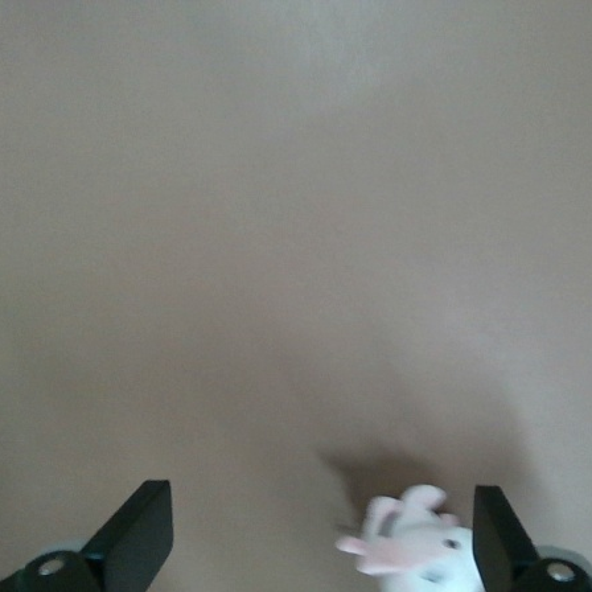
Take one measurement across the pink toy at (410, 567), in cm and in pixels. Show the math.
Actual size ≈ 11.2 cm
Opposite edges: (382, 591), (459, 527)
Size in the image = √((459 - 382)² + (591 - 527)²) = 100 px
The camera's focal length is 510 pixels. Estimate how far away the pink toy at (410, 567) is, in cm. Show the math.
Distance from the camera = focal length · actual size / size in the image = 510 · 11.2 / 100 = 57.1 cm
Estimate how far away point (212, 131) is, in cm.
51.4
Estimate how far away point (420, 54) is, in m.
0.49
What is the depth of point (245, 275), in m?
0.56
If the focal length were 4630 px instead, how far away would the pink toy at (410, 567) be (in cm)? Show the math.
Distance from the camera = focal length · actual size / size in the image = 4630 · 11.2 / 100 = 518.6 cm
